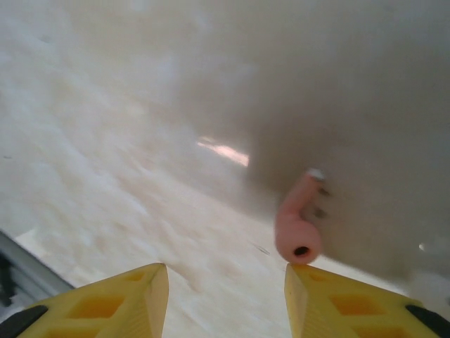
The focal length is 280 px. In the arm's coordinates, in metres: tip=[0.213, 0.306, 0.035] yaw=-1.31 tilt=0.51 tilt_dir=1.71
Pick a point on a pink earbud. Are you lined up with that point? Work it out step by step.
Pink earbud: pixel (297, 237)
Going straight down, the gripper lands at: (255, 238)
Error right in the picture ≈ 0.019 m
Error up in the picture ≈ 0.013 m
Picture right, in the arm's axes = (cos(yaw), sin(yaw)) = (cos(-1.31), sin(-1.31)) = (0.258, -0.966)
Picture up, in the arm's axes = (-sin(yaw), cos(yaw)) = (0.966, 0.258)
Move = error right × picture right + error up × picture up = 0.019 × (0.258, -0.966) + 0.013 × (0.966, 0.258) = (0.017, -0.015) m
Target = tip + move = (0.213, 0.306) + (0.017, -0.015) = (0.230, 0.291) m
Length of the move = √(0.017² + (-0.015)²) = 0.023 m
Lined up (within 0.02 m)? 0.023 ≥ 0.02, so no
